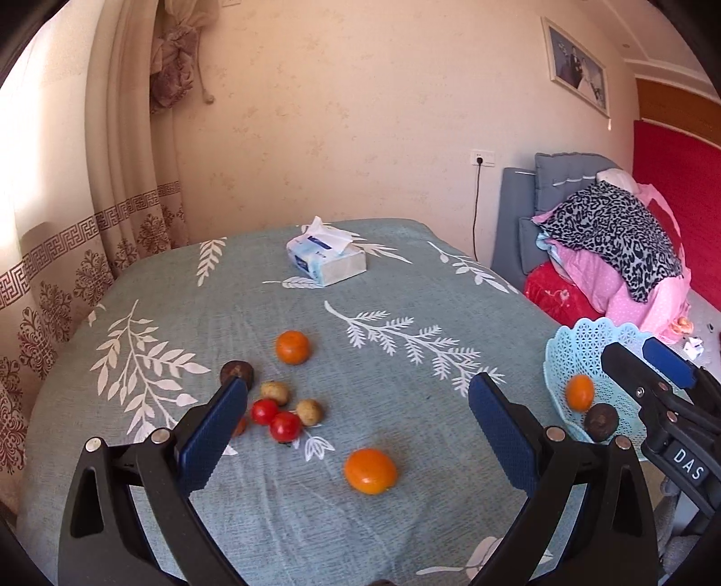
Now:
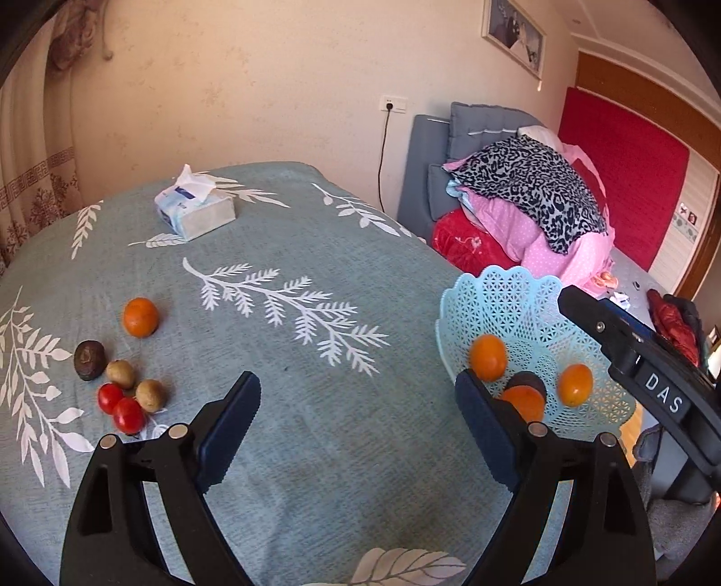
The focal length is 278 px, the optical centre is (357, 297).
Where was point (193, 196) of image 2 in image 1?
[329, 247]
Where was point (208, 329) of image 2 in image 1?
[357, 363]
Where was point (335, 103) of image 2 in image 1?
[430, 158]
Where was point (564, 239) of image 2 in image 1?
[644, 287]
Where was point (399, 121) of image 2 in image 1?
[489, 174]
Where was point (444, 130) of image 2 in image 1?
[531, 183]
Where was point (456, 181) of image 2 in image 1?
[545, 234]
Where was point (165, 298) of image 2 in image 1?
[312, 333]
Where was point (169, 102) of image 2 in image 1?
[275, 150]
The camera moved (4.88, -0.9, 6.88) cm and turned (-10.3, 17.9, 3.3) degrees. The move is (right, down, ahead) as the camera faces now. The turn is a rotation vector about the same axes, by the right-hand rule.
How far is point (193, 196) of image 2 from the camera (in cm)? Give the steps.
Match in image 1: (329, 247)
Lens distortion: too large to triangulate
Depth ≈ 33.6 cm
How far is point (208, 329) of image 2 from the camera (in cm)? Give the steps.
Match in image 1: (357, 363)
Lens distortion: too large to triangulate
Depth ≈ 23.9 cm
